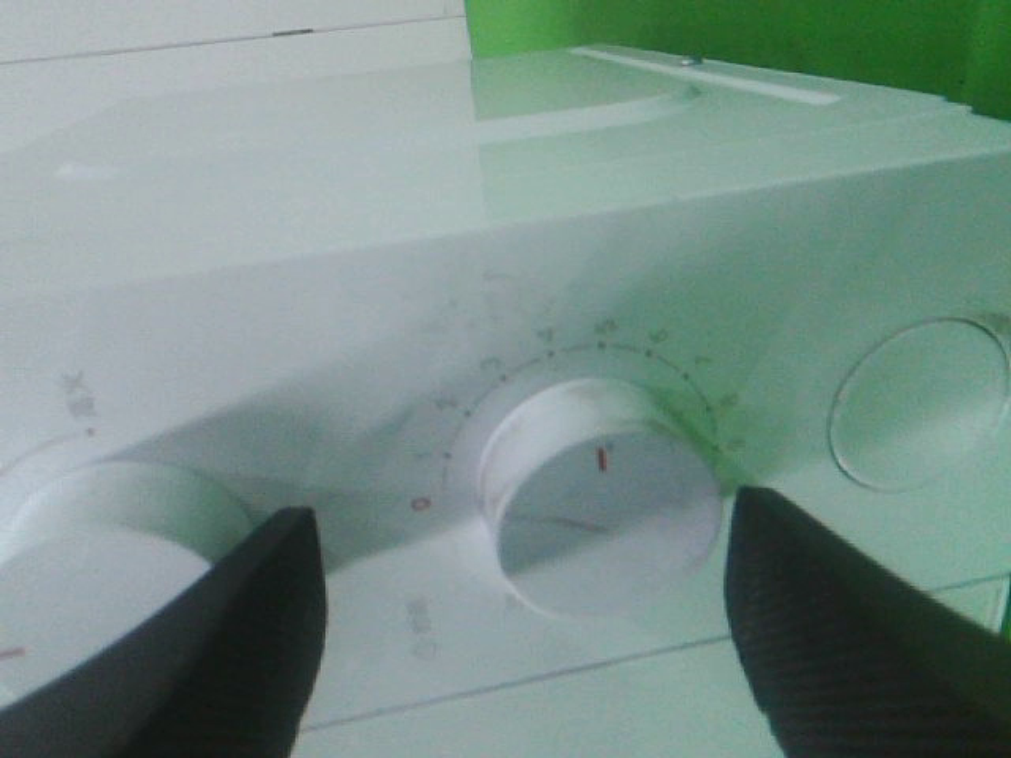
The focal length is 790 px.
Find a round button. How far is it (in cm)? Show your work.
Position in the image: (920, 403)
Endpoints: (837, 464), (1000, 342)
Size in the image = √((1000 − 837)² + (464 − 342)²) = 204 px
Actual size ≈ 3.4 cm
Distance from the camera = focal length × actual size / size in the image = 790 × 3.4 / 204 = 13.2 cm
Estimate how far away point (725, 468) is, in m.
0.139
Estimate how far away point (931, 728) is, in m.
0.068
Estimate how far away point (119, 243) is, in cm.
12.2
